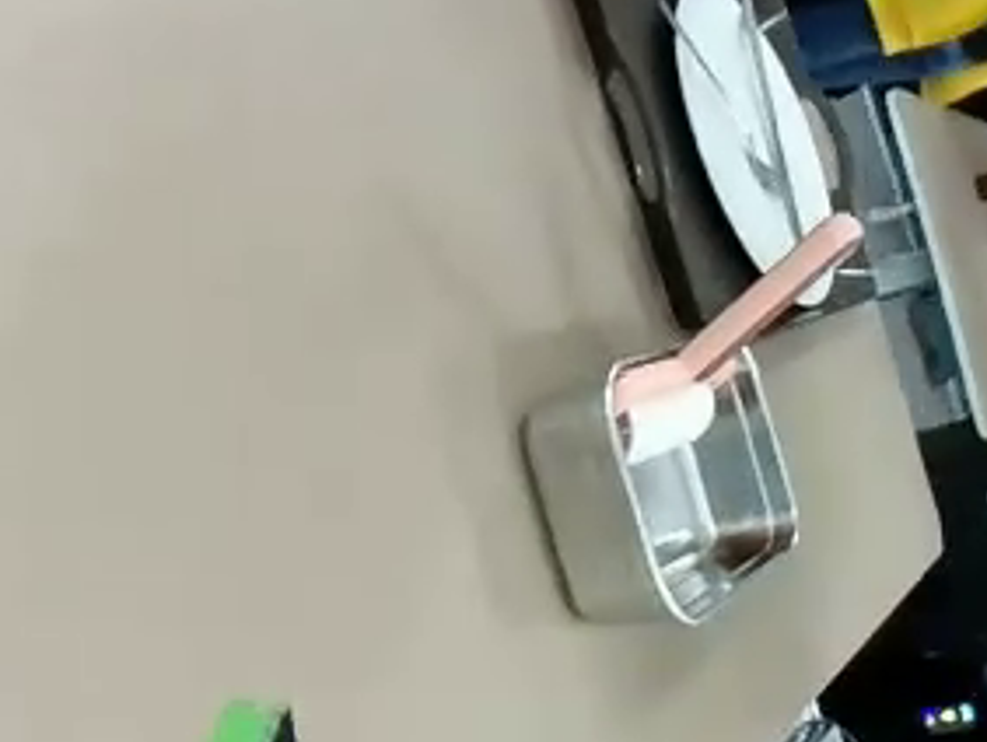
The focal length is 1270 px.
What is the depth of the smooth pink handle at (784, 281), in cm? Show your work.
Physical size ≈ 10.5 cm
Endpoints: (695, 372), (848, 218)
Apparent size = √((848 - 695)² + (372 - 218)²) = 217 px
Distance = focal length × physical size / apparent size = 1270 × 10.5 / 217 = 61.5 cm
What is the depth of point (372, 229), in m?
0.53
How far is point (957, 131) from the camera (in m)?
2.33
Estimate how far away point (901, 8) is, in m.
1.96
